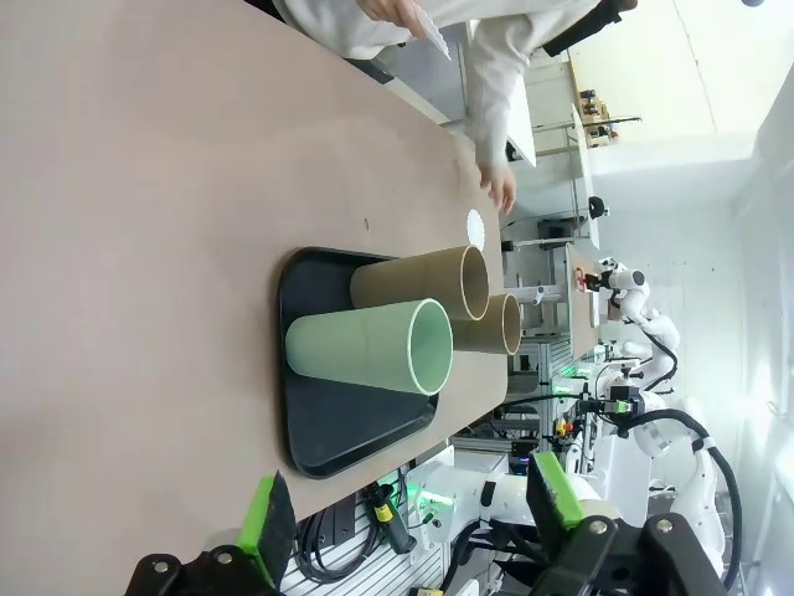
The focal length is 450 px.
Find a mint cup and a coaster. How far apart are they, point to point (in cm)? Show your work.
Mint cup: at (367, 344), depth ≈ 39.4 cm
Coaster: at (474, 227), depth ≈ 95.0 cm
Difference in the image plane ≈ 27.5 cm
Depth difference = 95.0 - 39.4 = 55.6 cm
Straight-line distance = √(difference in the image plane² + depth difference²) = √(27.5² + 55.6²) = 62.0 cm
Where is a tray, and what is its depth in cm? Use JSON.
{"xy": [323, 421], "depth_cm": 50.4}
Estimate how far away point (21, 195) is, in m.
0.234
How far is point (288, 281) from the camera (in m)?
0.466
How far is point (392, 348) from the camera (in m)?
0.376
